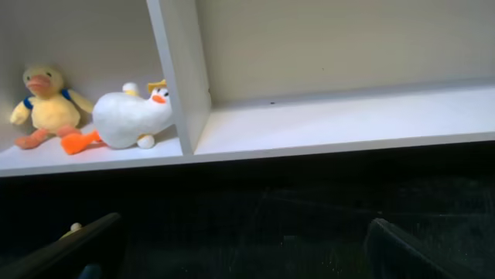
Q1. Which horizontal and vertical shift centers the end effector on the white divider near (172, 12)?
a. left: 0.090 m, up: 0.067 m
b. right: 0.090 m, down: 0.067 m
c. right: 0.090 m, up: 0.067 m
d. left: 0.090 m, down: 0.067 m
A1. a. left: 0.090 m, up: 0.067 m

Q2. Sideways, where's the yellow plush duck compared to the fingertips?
a. right: 0.310 m
b. left: 0.310 m
A2. b. left: 0.310 m

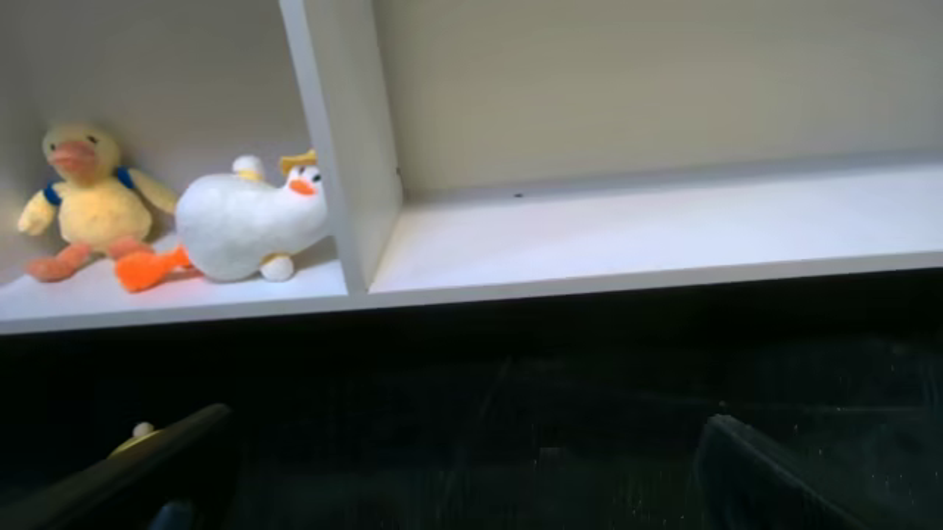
Q3. Sideways, where's the yellow plush duck compared to the fingertips?
a. right: 0.311 m
b. left: 0.311 m
A3. b. left: 0.311 m

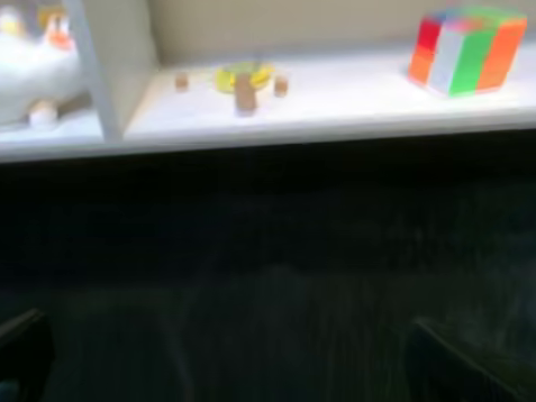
Q4. Sideways, where's the colour cube compared to the fingertips?
a. left: 0.167 m
b. right: 0.167 m
A4. b. right: 0.167 m

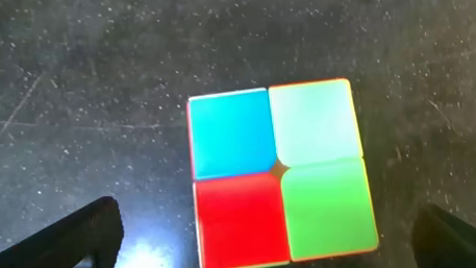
Q5. Sideways, where's the colour cube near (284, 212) compared to the fingertips?
A5. Right: 0.004 m.

